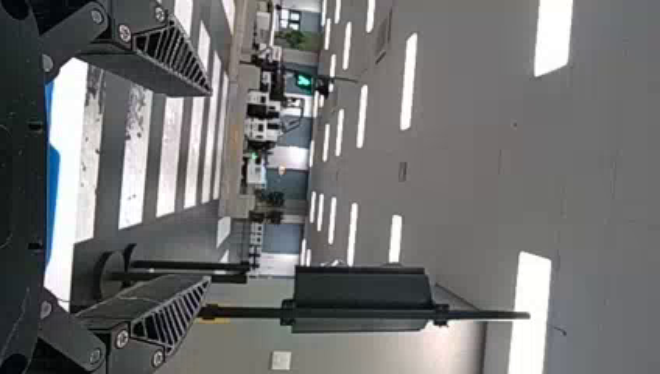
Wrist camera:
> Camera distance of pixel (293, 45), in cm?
1015.4 cm
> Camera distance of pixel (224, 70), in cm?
597.2 cm
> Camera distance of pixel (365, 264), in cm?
575.3 cm
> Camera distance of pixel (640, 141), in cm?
156.4 cm
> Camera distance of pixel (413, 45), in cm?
439.9 cm
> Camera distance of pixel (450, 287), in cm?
307.5 cm
